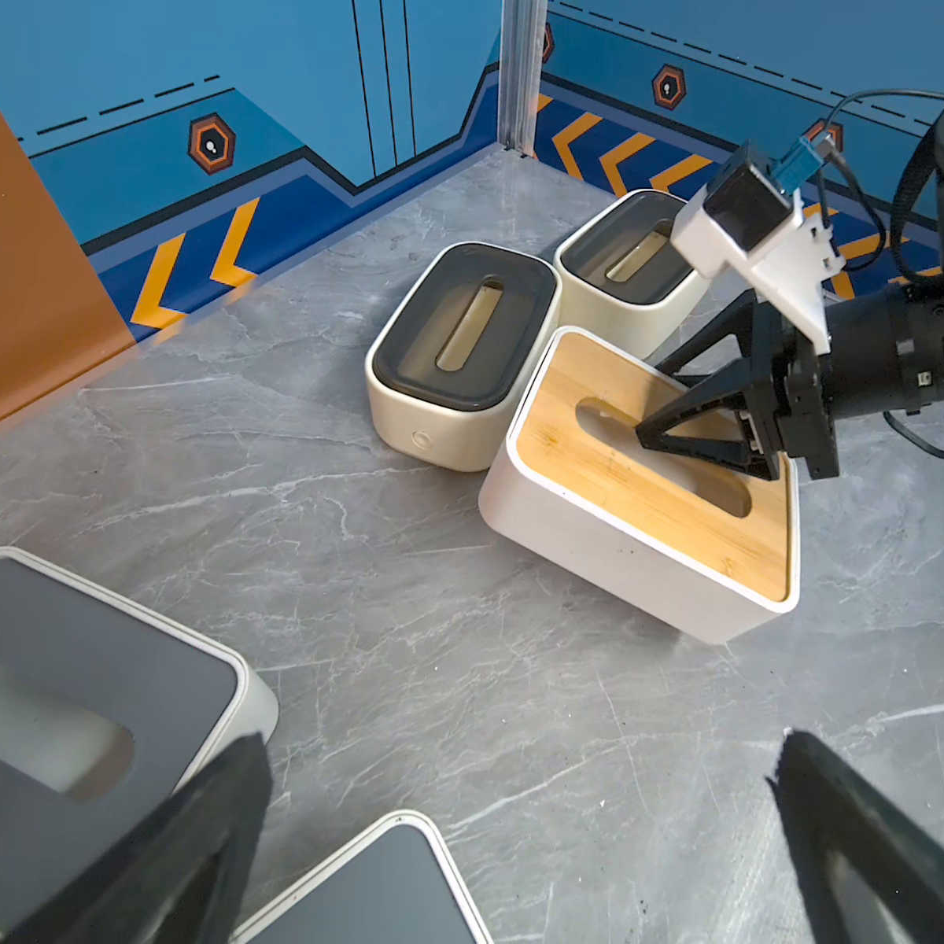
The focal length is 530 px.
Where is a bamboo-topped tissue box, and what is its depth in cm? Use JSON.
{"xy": [677, 532], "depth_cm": 28.4}
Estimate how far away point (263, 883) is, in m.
0.268
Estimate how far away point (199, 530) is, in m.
0.376
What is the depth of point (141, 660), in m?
0.269
